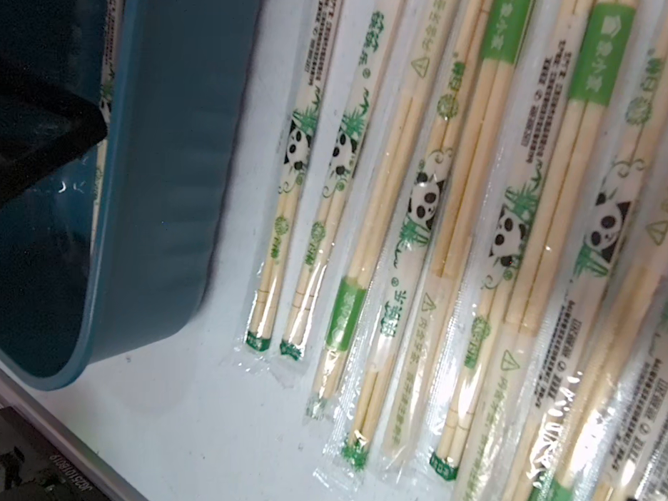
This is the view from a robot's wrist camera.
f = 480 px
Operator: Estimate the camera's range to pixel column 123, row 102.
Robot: 7.5 inches
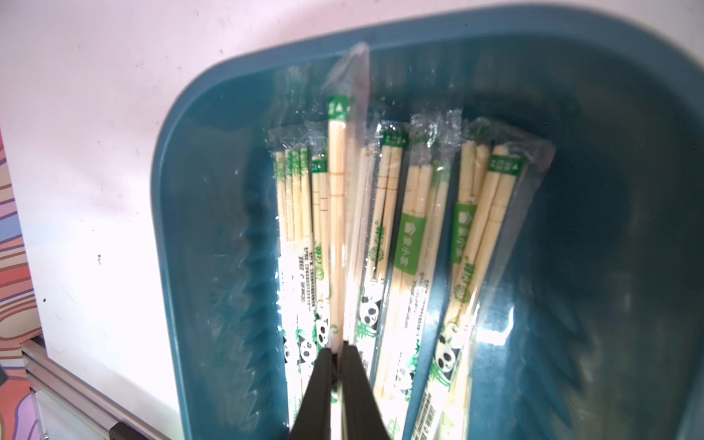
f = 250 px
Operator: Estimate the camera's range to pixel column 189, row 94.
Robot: 3.4 inches
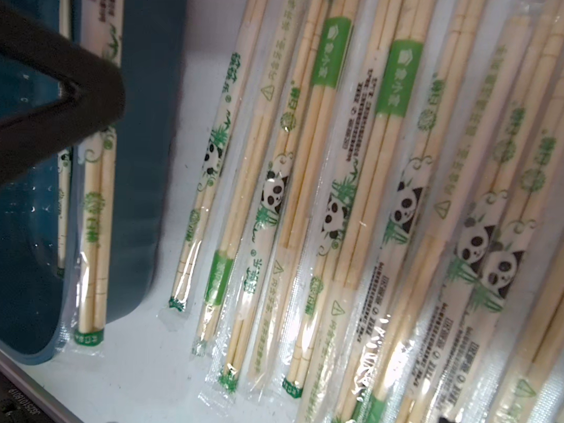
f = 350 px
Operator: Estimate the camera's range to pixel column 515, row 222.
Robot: 5.1 inches
